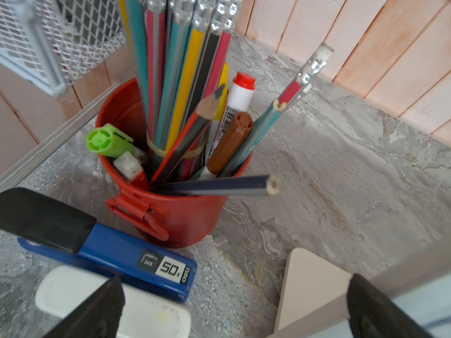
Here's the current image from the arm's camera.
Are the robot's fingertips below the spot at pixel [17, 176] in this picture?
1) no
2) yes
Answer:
2
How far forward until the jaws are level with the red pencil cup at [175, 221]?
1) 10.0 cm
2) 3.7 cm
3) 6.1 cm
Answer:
3
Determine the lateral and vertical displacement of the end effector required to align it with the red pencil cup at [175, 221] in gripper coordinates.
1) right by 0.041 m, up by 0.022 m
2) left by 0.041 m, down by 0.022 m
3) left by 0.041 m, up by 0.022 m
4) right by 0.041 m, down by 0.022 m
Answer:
2
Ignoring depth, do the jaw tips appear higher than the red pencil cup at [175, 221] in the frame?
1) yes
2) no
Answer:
2
